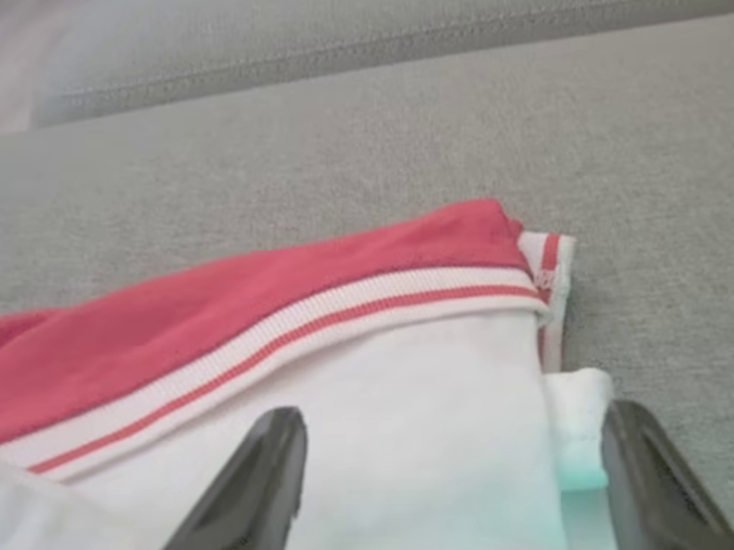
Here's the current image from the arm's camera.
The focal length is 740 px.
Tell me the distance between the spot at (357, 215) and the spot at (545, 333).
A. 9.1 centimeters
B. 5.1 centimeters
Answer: A
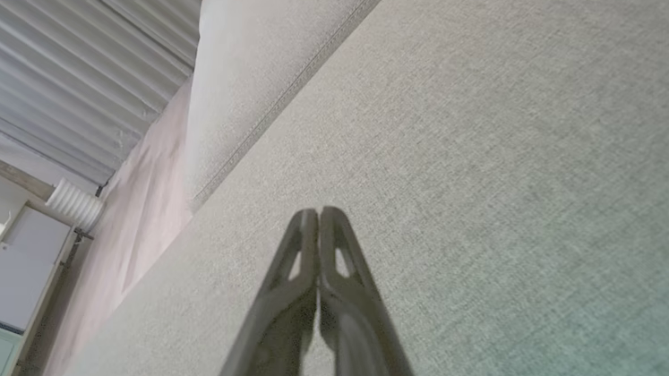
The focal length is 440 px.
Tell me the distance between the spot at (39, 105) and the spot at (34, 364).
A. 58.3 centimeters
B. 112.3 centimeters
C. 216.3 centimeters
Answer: C
